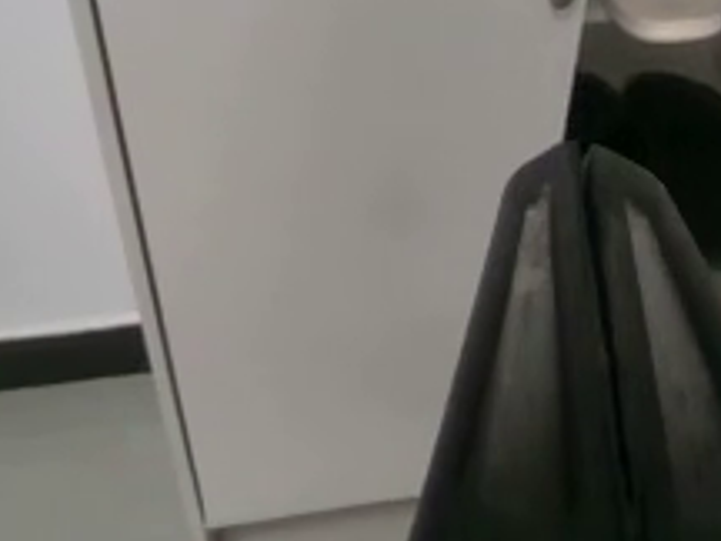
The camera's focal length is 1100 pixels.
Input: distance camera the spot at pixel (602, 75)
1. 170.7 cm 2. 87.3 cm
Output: 2
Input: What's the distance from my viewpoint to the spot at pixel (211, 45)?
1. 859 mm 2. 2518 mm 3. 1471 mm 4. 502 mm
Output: 4
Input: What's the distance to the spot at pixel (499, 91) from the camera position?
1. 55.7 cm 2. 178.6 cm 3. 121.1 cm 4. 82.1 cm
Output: 1
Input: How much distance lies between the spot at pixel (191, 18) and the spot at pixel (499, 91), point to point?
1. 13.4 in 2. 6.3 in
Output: 2
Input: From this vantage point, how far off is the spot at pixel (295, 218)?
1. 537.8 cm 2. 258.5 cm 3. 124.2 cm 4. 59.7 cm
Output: 4
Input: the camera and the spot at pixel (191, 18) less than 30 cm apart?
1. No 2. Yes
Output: 1
